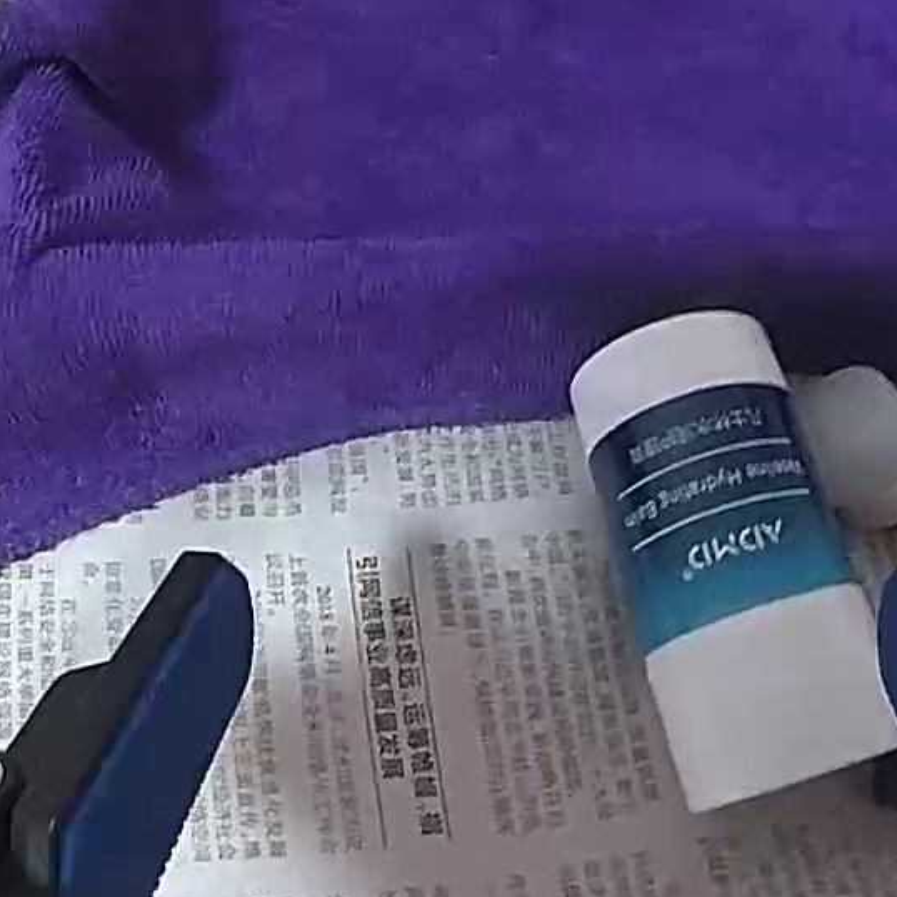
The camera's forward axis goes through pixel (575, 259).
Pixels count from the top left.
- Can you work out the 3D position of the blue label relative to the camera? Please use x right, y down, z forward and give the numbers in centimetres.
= (2.3, 3.2, 14.7)
